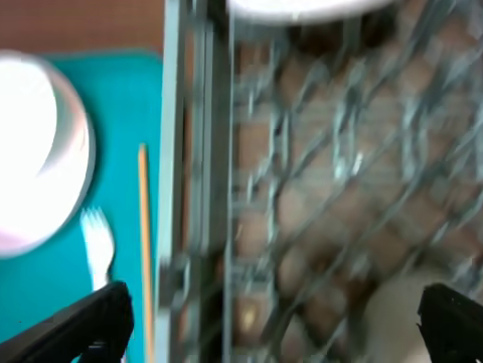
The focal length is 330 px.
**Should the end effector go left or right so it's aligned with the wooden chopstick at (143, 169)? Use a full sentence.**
From the hand's current position, the wooden chopstick at (143, 169) is to the left.

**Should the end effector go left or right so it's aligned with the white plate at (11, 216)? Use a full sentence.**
From the hand's current position, the white plate at (11, 216) is to the left.

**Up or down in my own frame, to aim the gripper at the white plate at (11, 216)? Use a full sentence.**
In the gripper's own frame, the vertical direction toward the white plate at (11, 216) is down.

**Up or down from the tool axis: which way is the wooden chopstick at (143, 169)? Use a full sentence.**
For pointing at the wooden chopstick at (143, 169), the required vertical shift in the tool frame is down.

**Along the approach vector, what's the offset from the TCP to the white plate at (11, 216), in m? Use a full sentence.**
The approach-axis offset between the TCP and the white plate at (11, 216) is 0.203 meters.

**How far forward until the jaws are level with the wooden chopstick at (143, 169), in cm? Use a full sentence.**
Along where the gripper points, the separation between its tips and the wooden chopstick at (143, 169) is 20.1 centimeters.

